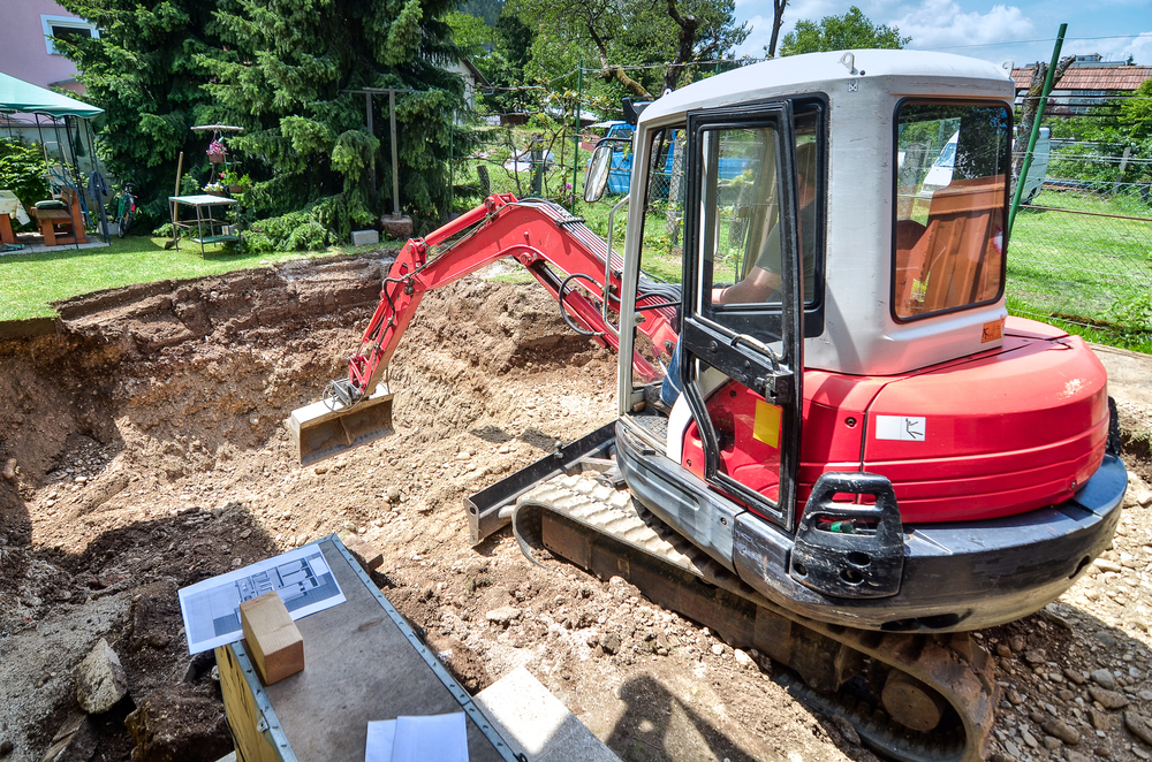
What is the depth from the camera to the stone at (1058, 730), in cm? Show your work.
Opposite edges: (1043, 721), (1079, 741)
True size across the view ≈ 19.5 cm
Size in pixels = √((1079 - 1043)² + (741 - 721)²) = 41 px
Focal length ≈ 680 px
Distance from the camera = focal length · true size / size in pixels = 680 · 19.5 / 41 = 323.4 cm
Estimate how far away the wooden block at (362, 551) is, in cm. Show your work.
Opposite edges: (350, 535), (377, 567)
True size across the view ≈ 27.2 cm
Size in pixels = √((377 - 350)² + (567 - 535)²) = 42 px
Distance from the camera = focal length · true size / size in pixels = 680 · 27.2 / 42 = 440.4 cm
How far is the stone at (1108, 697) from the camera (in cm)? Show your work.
Opposite edges: (1088, 692), (1128, 704)
True size across the view ≈ 21.2 cm
Size in pixels = √((1128 - 1088)² + (704 - 692)²) = 42 px
Distance from the camera = focal length · true size / size in pixels = 680 · 21.2 / 42 = 343.2 cm
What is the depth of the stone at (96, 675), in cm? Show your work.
Opposite edges: (101, 638), (101, 713)
True size across the view ≈ 38.6 cm
Size in pixels = 713 - 638 = 75 px
Distance from the camera = focal length · true size / size in pixels = 680 · 38.6 / 75 = 350.0 cm
